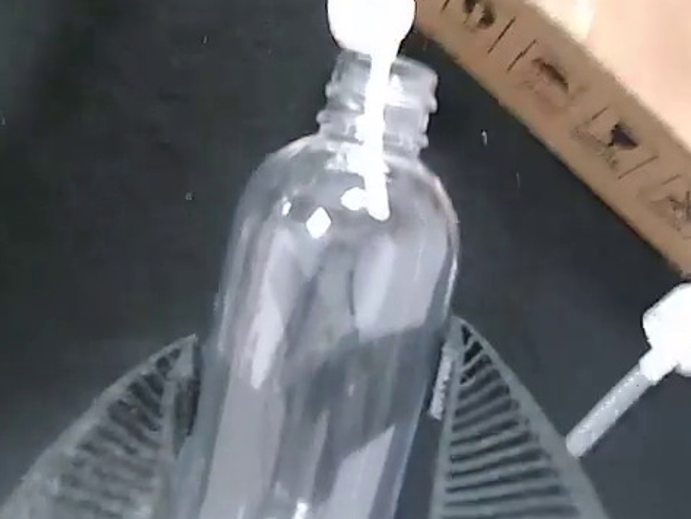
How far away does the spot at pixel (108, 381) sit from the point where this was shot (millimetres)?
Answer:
206 mm.
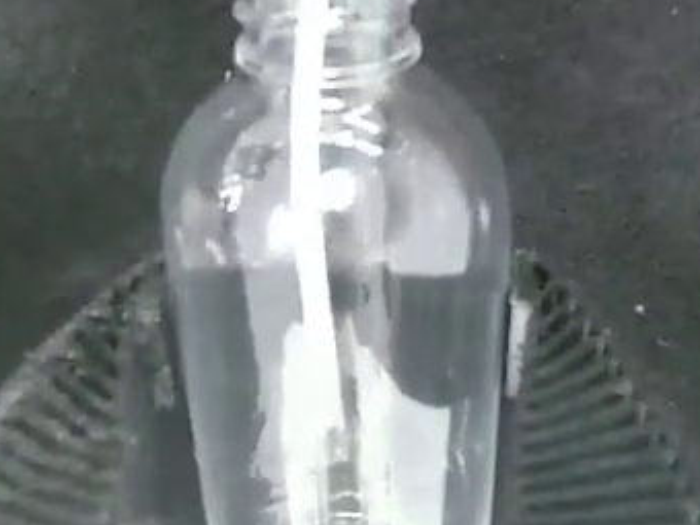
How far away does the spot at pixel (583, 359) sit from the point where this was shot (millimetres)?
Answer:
110 mm.
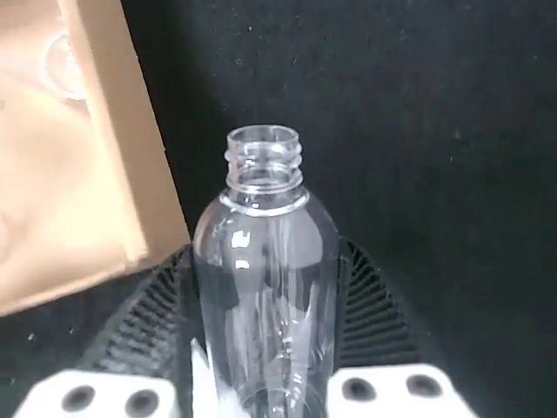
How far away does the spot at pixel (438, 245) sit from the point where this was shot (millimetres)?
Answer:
166 mm.
